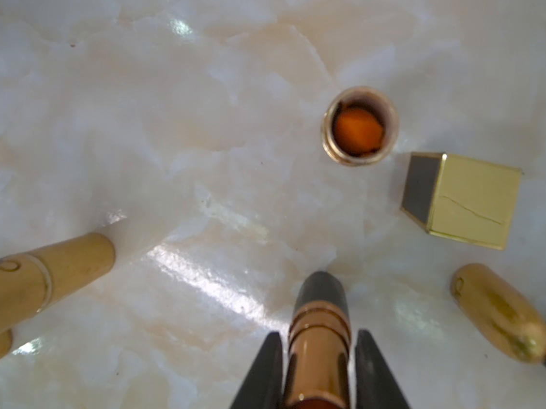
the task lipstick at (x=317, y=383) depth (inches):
2.8
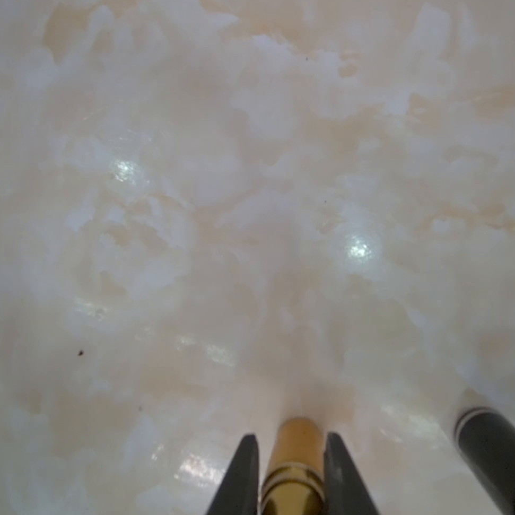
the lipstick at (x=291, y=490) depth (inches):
3.3
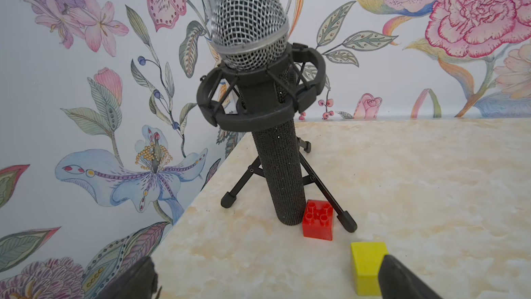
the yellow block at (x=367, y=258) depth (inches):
7.7
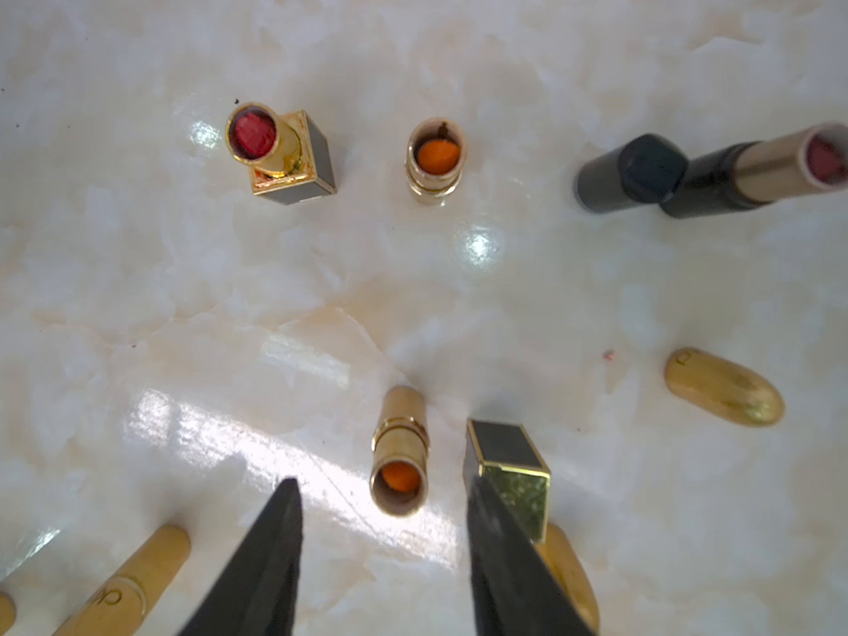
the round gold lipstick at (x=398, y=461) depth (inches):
4.8
